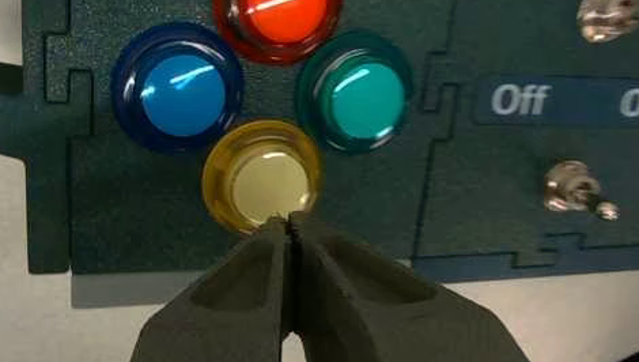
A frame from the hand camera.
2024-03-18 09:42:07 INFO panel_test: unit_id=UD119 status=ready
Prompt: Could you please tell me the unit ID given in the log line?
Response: UD119

Prompt: Is distance camera to the spot at x=113, y=274 smaller than 40 centimeters?
Response: yes

Prompt: ok so the spot at x=46, y=287 and the yellow button at x=258, y=177, which one is further away from the camera in this shot
Tell me briefly.
Response: Looks like the spot at x=46, y=287.

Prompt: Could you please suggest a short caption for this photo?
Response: Gripper over a colourful button panel

Prompt: How far is the blue button at x=178, y=87 from me, looking through this camera, in cm? No need to be exact. Tell me briefly.
Response: The blue button at x=178, y=87 sits about 13 centimeters away.

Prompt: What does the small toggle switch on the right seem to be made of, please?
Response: It seems to be made of shiny metal.

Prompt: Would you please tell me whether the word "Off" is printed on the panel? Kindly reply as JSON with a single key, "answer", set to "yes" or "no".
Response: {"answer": "yes"}

